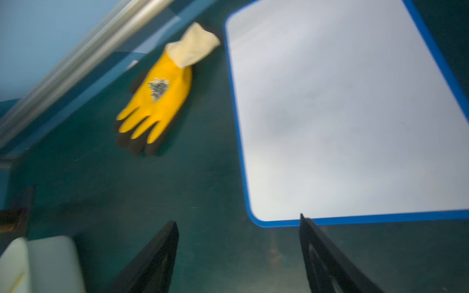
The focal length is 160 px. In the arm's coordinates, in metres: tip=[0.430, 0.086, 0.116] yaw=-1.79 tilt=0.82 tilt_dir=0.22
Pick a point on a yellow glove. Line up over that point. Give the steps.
Yellow glove: at (144, 119)
Going straight down, the gripper lands at: (273, 209)
Error right in the image ≈ -0.213 m
Error up in the image ≈ 0.127 m
Image right, in the arm's axes = (cos(yaw), sin(yaw)) = (cos(-1.79), sin(-1.79)) = (-0.217, -0.976)
Image up, in the arm's axes = (-sin(yaw), cos(yaw)) = (0.976, -0.217)
Move = error right * image right + error up * image up = -0.213 * (-0.217, -0.976) + 0.127 * (0.976, -0.217) = (0.170, 0.180) m
Target = tip + move = (0.430, 0.086) + (0.170, 0.180) = (0.600, 0.266) m
Distance to move = sqrt(0.170^2 + 0.180^2) = 0.248 m
Lined up before moving (within 0.02 m)? 0.248 >= 0.02, so no
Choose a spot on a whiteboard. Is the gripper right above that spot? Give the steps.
Whiteboard: at (352, 125)
Going straight down, the gripper lands at: (273, 209)
Error right in the image ≈ 0.090 m
Error up in the image ≈ 0.086 m
Image right, in the arm's axes = (cos(yaw), sin(yaw)) = (cos(-1.79), sin(-1.79)) = (-0.217, -0.976)
Image up, in the arm's axes = (-sin(yaw), cos(yaw)) = (0.976, -0.217)
Move = error right * image right + error up * image up = 0.090 * (-0.217, -0.976) + 0.086 * (0.976, -0.217) = (0.064, -0.107) m
Target = tip + move = (0.430, 0.086) + (0.064, -0.107) = (0.494, -0.021) m
Distance to move = sqrt(0.064^2 + (-0.107)^2) = 0.125 m
Lined up (within 0.02 m)? 0.125 >= 0.02, so no
